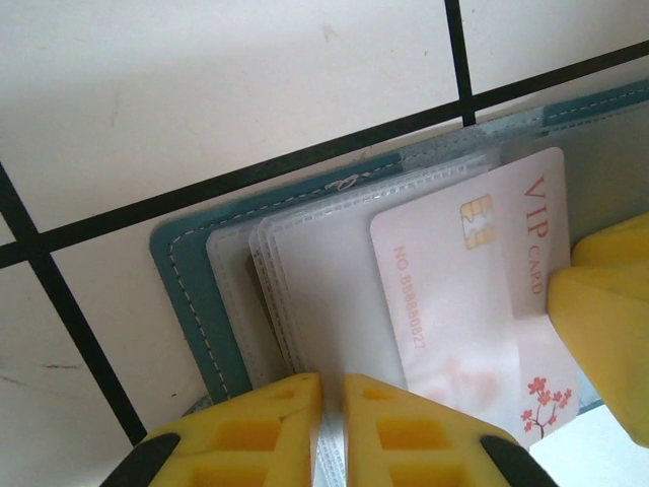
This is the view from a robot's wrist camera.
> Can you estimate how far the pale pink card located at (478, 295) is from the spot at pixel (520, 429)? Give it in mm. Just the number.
48
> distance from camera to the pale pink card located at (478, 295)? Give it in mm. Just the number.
98
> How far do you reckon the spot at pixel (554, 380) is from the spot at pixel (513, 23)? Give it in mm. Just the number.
98
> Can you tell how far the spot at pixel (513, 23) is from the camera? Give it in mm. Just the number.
98
